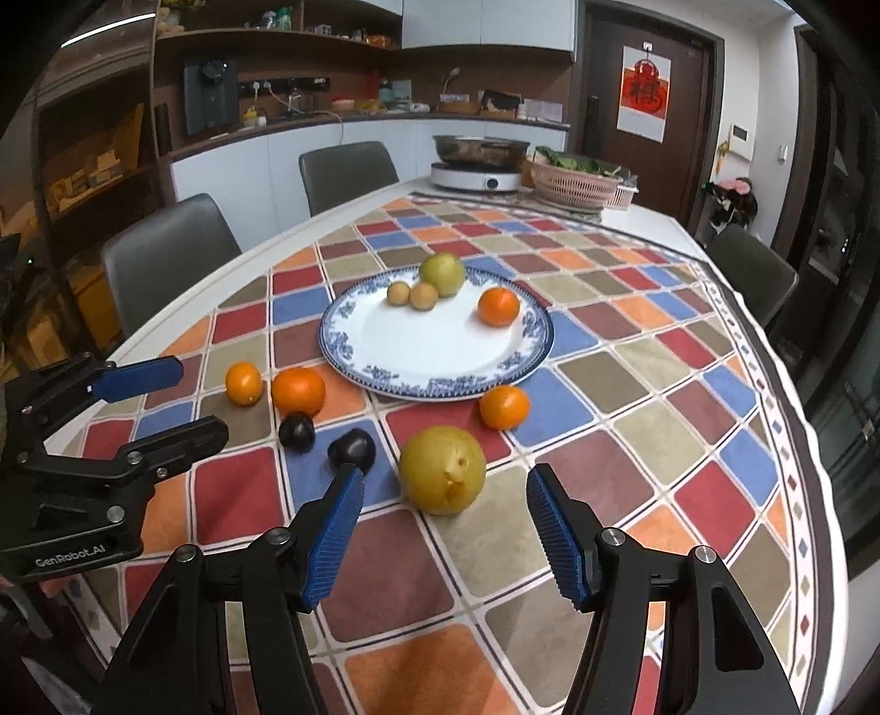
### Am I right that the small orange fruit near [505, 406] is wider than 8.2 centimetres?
No

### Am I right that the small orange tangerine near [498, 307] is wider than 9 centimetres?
No

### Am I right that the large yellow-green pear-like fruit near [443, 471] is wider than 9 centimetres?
No

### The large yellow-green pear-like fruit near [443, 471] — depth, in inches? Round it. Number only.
6

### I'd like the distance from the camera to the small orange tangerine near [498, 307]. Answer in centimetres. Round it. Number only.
31

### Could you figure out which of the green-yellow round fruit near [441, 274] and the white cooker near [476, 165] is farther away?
white cooker

